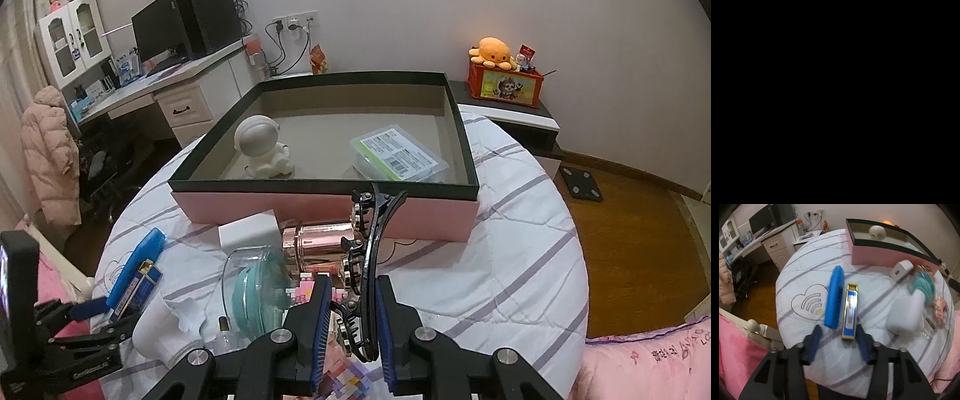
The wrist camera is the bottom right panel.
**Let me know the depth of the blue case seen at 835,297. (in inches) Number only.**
4.5

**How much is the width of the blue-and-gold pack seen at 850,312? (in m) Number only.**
0.016

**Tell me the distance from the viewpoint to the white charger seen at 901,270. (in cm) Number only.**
13.2

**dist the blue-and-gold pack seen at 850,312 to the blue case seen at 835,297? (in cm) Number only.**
2.6

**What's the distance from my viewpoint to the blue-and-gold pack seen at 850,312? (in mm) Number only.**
112

